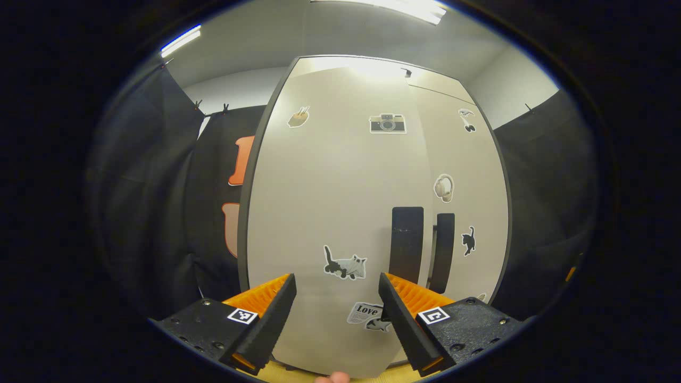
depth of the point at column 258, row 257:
21.9cm
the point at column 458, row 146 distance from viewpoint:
27.2cm
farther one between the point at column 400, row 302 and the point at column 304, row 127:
the point at column 304, row 127
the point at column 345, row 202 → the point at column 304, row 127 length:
16.1cm
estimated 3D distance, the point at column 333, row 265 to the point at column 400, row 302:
13.3cm
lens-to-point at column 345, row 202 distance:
23.1cm
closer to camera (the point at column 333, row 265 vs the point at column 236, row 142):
the point at column 333, row 265
